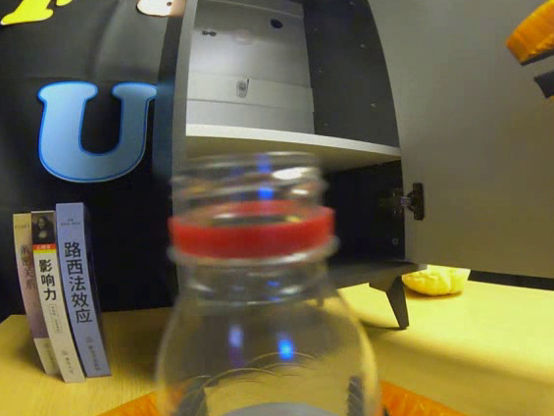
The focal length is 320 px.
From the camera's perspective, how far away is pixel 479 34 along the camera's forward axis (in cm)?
31.3

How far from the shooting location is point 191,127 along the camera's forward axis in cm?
31.8

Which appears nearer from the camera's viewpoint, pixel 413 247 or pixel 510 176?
pixel 510 176

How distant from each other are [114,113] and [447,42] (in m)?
0.726

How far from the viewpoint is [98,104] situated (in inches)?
25.69

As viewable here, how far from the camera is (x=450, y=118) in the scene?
394 millimetres

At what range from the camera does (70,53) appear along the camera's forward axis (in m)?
0.613

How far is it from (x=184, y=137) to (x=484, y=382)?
0.483m

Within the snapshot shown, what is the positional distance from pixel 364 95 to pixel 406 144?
16.7 centimetres

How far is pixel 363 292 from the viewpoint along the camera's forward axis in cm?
74.3

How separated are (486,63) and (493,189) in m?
0.204

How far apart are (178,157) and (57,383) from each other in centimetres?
37.3

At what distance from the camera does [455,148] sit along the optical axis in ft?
1.287

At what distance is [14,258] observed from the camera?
1.720 feet

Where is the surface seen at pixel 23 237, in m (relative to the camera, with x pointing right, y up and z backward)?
(-0.309, -0.033, -0.288)

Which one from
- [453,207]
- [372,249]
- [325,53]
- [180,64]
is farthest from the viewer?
[325,53]

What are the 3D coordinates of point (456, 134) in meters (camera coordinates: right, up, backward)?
(0.256, 0.125, -0.387)

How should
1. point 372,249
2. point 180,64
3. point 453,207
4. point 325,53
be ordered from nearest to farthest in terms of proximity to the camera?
point 180,64 < point 453,207 < point 372,249 < point 325,53

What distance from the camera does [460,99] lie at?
373mm

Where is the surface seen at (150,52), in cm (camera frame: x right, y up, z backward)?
(-34.8, 50.2, -72.7)

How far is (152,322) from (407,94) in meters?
0.684

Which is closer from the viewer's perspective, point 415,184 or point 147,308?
point 415,184

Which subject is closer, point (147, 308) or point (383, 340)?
point (383, 340)
